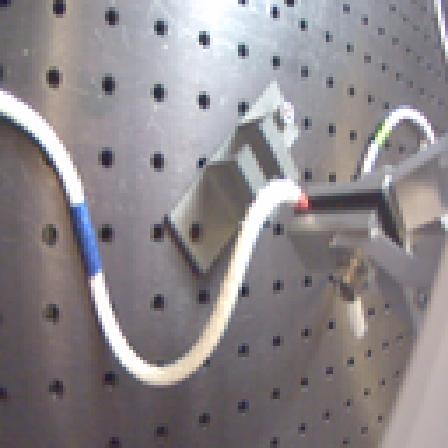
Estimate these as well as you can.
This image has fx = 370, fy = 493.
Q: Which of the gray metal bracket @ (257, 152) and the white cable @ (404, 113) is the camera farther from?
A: The white cable
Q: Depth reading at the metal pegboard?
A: 0.16 m
